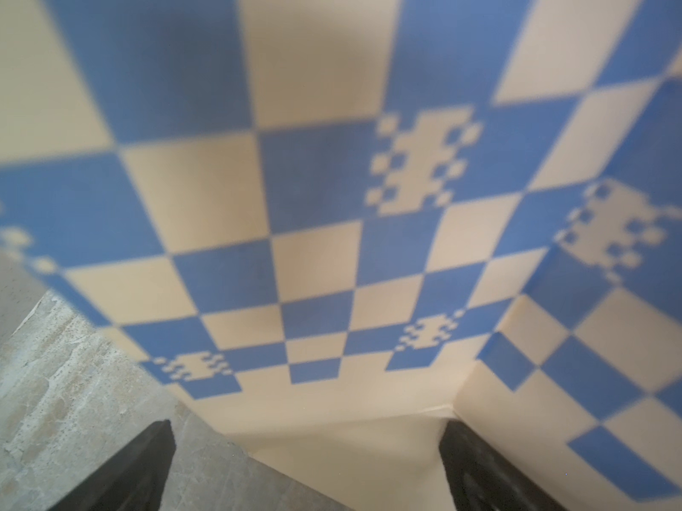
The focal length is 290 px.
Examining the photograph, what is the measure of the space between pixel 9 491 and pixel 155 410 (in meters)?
0.074

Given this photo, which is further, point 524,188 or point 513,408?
point 513,408

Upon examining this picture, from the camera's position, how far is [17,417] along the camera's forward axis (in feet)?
0.463

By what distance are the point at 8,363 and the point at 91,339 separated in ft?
0.173

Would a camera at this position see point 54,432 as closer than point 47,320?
Yes

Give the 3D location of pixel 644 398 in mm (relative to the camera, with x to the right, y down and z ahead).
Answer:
(46, 21, 48)

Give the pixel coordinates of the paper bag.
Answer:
[310,222]

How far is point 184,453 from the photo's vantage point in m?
0.135

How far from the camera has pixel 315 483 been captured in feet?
0.421

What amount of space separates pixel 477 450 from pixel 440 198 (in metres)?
0.071

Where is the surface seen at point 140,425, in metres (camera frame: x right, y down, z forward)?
(-0.109, 0.087, 0.141)

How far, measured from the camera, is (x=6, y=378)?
15.4 cm

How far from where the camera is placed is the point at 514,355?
0.069 m

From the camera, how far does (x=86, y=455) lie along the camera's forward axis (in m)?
0.132

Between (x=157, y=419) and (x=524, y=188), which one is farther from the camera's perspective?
(x=157, y=419)

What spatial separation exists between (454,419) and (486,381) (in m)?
0.025

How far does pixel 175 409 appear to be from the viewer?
147mm

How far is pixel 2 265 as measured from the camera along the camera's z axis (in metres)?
0.205
